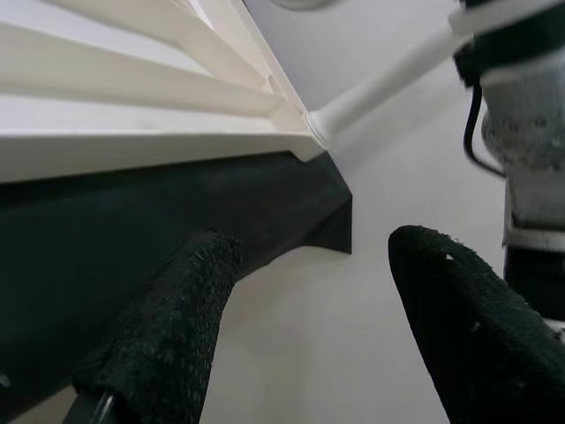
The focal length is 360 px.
Please give distance of the spot at x=201, y=318 from the spot at x=421, y=344. Measure in cm. Leave out the unit.
4.8
What distance separates the spot at x=129, y=311 from the spot at x=182, y=284? Measure in cm. Leave out the unit.
1.0
Which has the larger distance to the camera, the spot at x=341, y=253 or the spot at x=182, y=284?
spot at x=341, y=253
what is distance of the spot at x=129, y=311 to the camera
Measure in cm. Leave out the unit.
6.2
How far into the scene is the spot at x=201, y=318, counting from the camera? Measure in cm. Leave out the unit.
6.9
